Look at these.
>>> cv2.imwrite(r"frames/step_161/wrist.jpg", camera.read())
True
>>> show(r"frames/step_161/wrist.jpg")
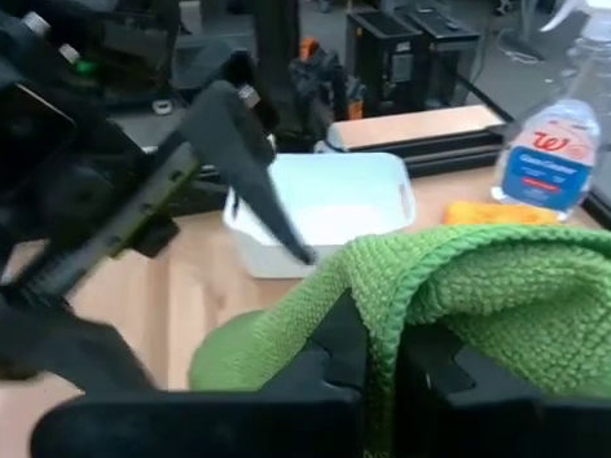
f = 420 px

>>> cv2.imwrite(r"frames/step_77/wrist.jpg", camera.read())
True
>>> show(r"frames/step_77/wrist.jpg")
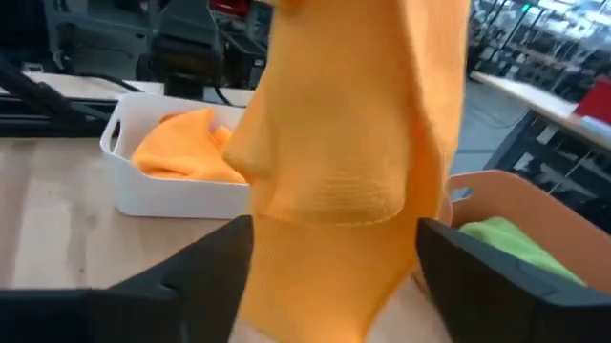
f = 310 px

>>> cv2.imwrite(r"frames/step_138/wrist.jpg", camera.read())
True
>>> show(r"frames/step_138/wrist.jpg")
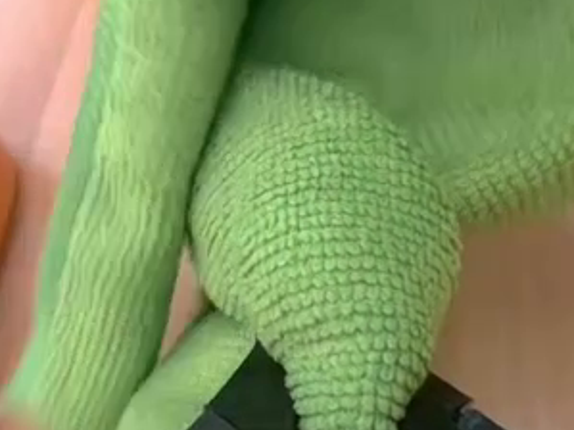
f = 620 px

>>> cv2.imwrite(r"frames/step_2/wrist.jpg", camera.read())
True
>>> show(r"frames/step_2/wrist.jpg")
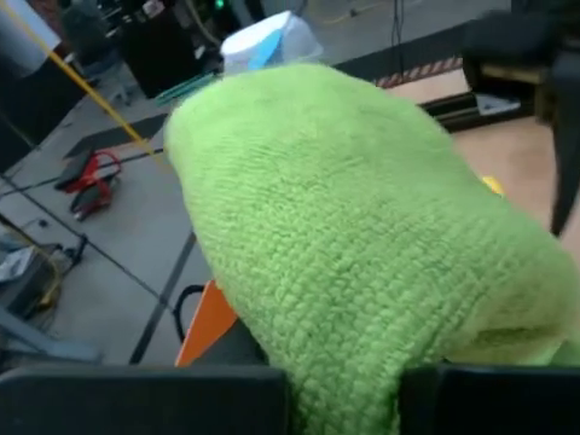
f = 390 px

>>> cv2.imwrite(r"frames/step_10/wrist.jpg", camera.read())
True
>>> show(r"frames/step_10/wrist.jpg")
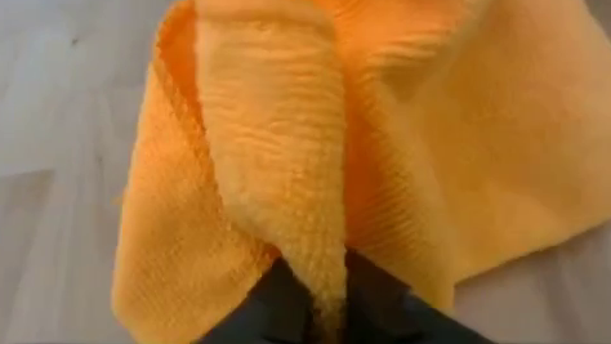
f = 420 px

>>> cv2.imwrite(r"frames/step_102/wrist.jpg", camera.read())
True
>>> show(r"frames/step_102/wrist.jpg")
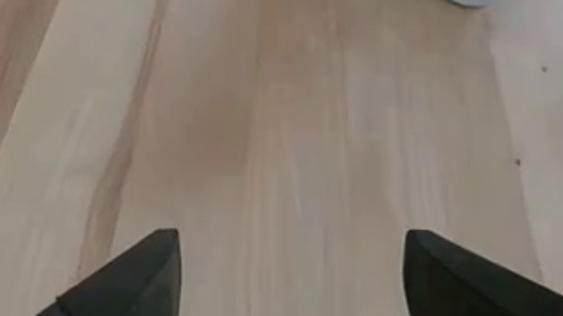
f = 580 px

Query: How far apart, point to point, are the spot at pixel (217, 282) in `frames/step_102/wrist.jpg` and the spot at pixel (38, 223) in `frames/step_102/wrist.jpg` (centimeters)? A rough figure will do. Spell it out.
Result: Seven centimetres
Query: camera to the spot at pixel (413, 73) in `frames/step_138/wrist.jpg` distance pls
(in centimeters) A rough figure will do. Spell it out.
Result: Twelve centimetres
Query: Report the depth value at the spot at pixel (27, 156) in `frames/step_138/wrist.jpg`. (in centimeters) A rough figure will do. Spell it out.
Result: Twenty-eight centimetres
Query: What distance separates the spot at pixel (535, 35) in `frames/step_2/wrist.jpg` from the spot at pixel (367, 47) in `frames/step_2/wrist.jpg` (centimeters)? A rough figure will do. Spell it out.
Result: Three hundred thirty-six centimetres
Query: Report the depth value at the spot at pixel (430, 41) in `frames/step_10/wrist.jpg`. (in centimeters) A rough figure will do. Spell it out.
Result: Ten centimetres
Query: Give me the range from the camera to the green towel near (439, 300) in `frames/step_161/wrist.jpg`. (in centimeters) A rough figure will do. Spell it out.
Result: Eight centimetres
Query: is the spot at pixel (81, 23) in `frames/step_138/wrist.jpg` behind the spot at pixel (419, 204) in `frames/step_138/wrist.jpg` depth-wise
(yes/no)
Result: Yes
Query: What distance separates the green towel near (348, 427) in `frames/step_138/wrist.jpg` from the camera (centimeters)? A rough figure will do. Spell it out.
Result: Seven centimetres
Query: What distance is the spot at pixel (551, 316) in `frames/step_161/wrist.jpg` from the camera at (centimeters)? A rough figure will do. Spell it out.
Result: Nine centimetres
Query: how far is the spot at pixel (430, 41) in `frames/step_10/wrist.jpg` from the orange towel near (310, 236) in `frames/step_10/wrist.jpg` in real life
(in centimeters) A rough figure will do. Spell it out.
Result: Five centimetres
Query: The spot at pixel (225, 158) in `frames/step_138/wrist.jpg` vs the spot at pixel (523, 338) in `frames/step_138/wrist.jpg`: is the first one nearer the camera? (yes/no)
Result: Yes
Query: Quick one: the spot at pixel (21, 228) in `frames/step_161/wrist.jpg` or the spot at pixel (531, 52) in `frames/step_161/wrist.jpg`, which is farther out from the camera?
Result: The spot at pixel (531, 52) in `frames/step_161/wrist.jpg`
